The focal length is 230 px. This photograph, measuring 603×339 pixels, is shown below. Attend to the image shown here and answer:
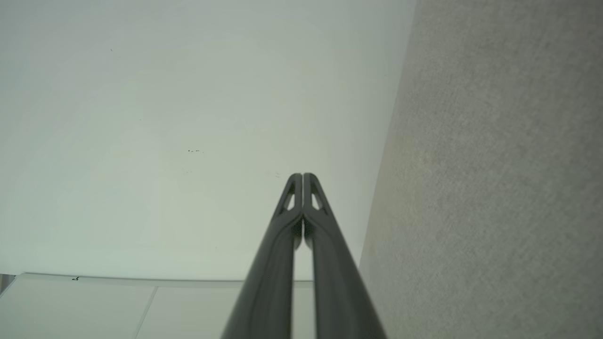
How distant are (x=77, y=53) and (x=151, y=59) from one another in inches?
7.53

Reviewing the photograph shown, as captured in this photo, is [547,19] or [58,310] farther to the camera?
[58,310]

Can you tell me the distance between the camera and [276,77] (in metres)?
0.571

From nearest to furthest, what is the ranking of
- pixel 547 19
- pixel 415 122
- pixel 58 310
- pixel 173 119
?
1. pixel 547 19
2. pixel 415 122
3. pixel 173 119
4. pixel 58 310

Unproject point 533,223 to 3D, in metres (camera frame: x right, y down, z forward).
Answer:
(0.148, 0.036, 0.138)

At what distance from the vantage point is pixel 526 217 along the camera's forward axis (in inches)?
5.63

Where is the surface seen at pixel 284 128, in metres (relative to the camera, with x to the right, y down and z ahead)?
(-0.046, -0.110, 0.648)

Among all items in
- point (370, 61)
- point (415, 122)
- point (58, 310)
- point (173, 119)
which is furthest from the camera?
point (58, 310)

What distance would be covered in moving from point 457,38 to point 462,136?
93 millimetres

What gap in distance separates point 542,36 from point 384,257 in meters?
0.353

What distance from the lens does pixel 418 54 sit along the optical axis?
0.939 ft

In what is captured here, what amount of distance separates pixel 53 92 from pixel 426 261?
2.975 feet

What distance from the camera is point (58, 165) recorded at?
68.3 centimetres

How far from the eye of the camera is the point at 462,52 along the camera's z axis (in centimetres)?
20.3

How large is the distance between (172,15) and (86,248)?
0.939 metres

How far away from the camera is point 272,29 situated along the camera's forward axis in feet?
1.681

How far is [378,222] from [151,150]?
0.675 metres

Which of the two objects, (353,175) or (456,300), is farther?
(353,175)

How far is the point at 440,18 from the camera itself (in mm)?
238

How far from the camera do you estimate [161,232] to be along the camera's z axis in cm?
83.2

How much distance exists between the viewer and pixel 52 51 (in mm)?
525

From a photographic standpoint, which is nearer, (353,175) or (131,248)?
(353,175)

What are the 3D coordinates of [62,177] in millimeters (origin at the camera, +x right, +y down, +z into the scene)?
(-776, 34, 710)
